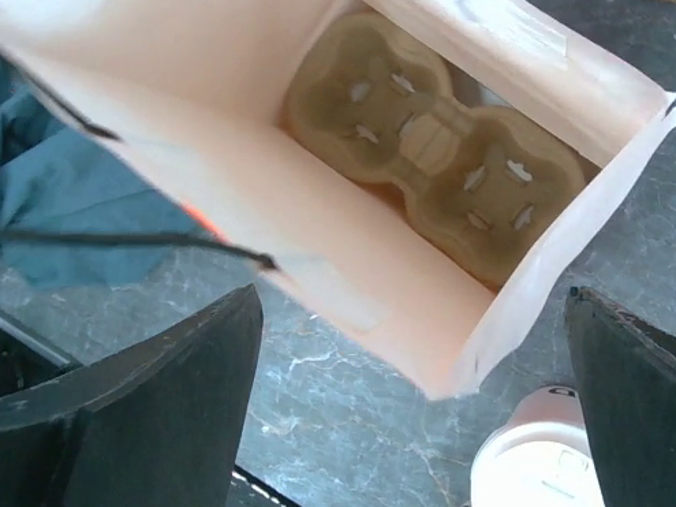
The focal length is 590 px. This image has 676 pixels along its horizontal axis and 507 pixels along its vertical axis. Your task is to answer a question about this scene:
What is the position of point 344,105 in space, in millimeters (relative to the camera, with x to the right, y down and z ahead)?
(6, -105, 421)

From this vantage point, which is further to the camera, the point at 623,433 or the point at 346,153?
the point at 346,153

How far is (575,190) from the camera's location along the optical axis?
0.359 m

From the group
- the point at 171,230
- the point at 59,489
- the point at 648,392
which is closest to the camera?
the point at 59,489

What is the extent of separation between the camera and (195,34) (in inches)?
12.97

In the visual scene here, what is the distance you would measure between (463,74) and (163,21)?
19.5cm

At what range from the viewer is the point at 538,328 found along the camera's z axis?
41.7 centimetres

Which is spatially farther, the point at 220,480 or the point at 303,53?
the point at 303,53

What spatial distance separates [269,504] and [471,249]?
0.940 ft

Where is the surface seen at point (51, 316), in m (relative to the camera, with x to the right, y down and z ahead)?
(-0.263, 0.058, 0.589)

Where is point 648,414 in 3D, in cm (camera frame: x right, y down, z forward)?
(5.1, 2.7, 9.3)

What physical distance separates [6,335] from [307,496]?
330 millimetres

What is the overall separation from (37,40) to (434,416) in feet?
1.152

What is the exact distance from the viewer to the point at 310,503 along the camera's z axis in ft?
1.645

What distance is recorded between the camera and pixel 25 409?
0.081m

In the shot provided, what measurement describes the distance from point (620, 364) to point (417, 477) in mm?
391

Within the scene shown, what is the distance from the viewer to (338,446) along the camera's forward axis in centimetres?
48.7

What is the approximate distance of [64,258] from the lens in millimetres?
551

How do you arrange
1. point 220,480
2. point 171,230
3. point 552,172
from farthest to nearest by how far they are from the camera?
point 171,230
point 552,172
point 220,480

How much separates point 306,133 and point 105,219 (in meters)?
0.208

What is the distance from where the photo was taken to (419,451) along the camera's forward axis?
0.460 m

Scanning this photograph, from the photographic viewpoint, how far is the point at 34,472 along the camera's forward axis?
68 millimetres

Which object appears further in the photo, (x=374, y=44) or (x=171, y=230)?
(x=171, y=230)
